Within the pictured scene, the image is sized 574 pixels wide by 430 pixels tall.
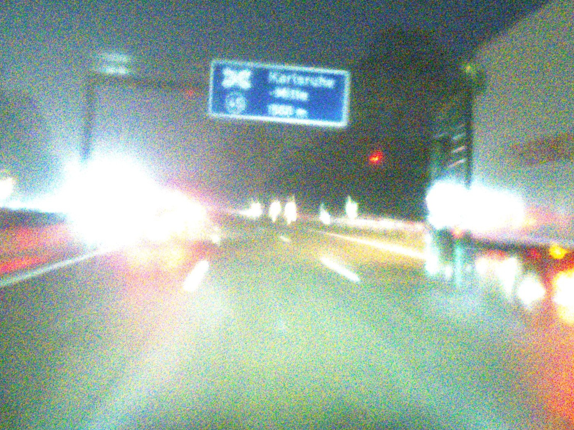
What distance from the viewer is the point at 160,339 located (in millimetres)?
7590

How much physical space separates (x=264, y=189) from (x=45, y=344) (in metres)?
23.4

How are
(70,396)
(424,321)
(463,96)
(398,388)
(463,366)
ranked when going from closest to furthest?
(70,396)
(398,388)
(463,366)
(424,321)
(463,96)

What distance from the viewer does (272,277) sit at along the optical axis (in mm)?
14132

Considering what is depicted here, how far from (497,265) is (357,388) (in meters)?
5.32

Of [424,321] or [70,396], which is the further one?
[424,321]

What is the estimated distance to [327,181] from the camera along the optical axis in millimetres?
30426

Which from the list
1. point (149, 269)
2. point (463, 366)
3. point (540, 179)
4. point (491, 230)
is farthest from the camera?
point (149, 269)

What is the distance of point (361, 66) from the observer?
98.1 ft

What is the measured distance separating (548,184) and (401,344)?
2.75m

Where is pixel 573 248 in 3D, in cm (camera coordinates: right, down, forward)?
(334, 37, 749)

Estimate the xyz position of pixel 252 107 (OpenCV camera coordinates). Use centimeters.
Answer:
(-163, -480, 2976)

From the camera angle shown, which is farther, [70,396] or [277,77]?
[277,77]

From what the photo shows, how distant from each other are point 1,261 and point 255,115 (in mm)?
15985

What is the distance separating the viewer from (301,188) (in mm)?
30214

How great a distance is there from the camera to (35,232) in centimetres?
1884

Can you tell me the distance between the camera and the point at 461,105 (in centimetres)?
1173

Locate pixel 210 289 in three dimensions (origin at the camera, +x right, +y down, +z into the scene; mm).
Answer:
(-1473, 1370, 12307)

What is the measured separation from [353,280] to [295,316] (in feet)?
16.8

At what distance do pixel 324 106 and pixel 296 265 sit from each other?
13682 mm

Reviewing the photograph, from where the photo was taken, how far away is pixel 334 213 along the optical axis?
214 ft

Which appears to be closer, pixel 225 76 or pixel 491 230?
pixel 491 230

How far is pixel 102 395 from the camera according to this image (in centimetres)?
529
